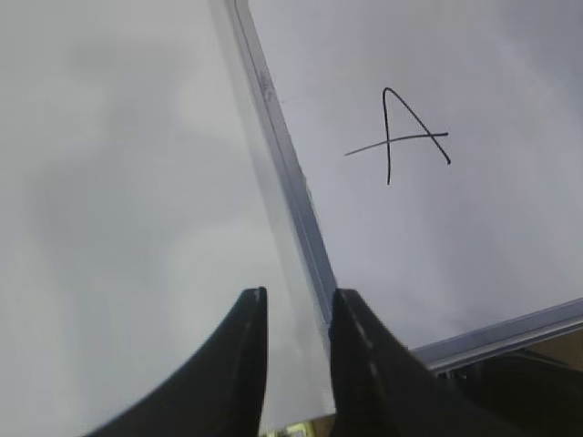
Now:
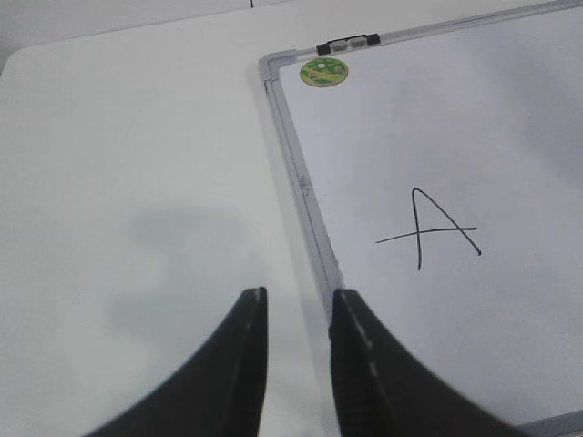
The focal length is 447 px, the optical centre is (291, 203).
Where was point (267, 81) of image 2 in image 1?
out of view
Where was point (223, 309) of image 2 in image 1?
[189, 234]
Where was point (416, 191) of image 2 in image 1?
[388, 92]
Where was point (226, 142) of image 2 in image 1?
[168, 30]
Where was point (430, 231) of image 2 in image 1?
[401, 139]
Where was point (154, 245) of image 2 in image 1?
[102, 165]
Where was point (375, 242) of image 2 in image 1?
[344, 154]
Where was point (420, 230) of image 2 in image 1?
[390, 139]
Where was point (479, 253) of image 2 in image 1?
[448, 162]
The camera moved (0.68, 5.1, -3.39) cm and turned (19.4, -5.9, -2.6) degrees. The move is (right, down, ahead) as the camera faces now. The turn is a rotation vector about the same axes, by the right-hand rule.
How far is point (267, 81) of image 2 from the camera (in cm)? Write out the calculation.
Match in image 1: out of view, so can't triangulate
Estimated depth ≈ 53.9 cm
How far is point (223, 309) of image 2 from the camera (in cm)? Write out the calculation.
Match in image 1: (189, 234)
Lens distortion: small
Corrected for the turn = (189, 234) rotated by (-19.4, 5.9, 2.6) degrees = (225, 390)
Parallax in y = 390 - 309 = 81 px
Pixels from centre = 390 - 203 = 187 px
Depth = (focal length × move down - pixels from centre × move ahead) / parallax = (447 × 5.1 - 187 × (-3.39)) / 81 = (2279.7 - (-633.93)) / 81 = 2913.63 / 81 = 36.0 cm
